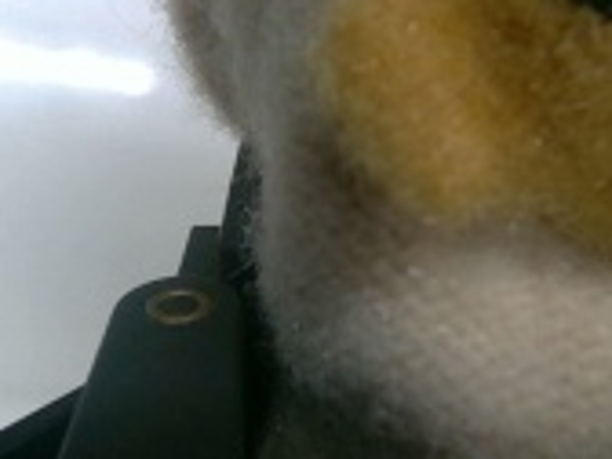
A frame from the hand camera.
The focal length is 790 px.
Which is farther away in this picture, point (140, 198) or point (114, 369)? My answer is point (140, 198).
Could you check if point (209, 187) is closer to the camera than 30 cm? Yes
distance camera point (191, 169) It's 22.3 cm away.
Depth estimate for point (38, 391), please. Estimated at 20.2 cm.
